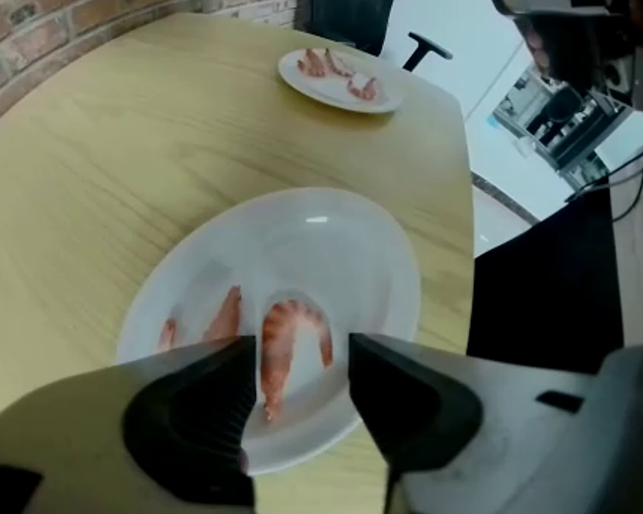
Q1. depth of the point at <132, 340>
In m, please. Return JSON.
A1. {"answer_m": 0.087}

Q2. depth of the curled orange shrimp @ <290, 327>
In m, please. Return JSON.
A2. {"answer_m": 0.120}

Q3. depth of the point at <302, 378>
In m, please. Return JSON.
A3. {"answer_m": 0.114}

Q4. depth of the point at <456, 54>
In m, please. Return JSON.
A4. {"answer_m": 0.845}

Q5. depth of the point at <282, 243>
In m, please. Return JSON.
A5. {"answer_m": 0.134}

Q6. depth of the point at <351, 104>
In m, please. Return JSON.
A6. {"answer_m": 0.201}

